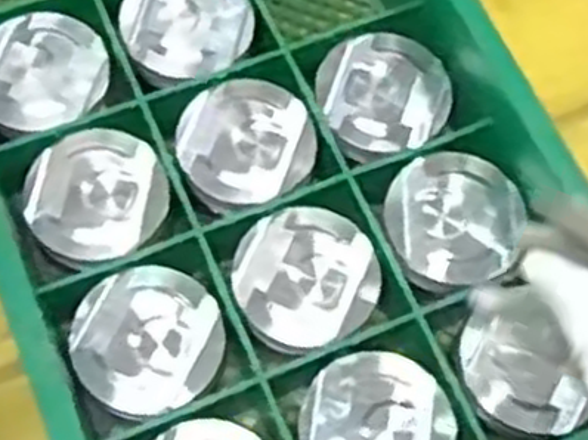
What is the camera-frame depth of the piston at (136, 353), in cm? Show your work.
Opposite edges: (66, 344), (226, 344)
Actual span across the view ≈ 9.2 cm
Span in pixels = 226 - 66 = 160 px
Focal length ≈ 1020 px
Depth = focal length × actual span / span in pixels = 1020 × 9.2 / 160 = 58.6 cm
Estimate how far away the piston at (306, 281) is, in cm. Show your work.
Opposite edges: (229, 280), (382, 280)
Actual span across the view ≈ 9.0 cm
Span in pixels = 382 - 229 = 153 px
Depth = focal length × actual span / span in pixels = 1020 × 9.0 / 153 = 60.0 cm
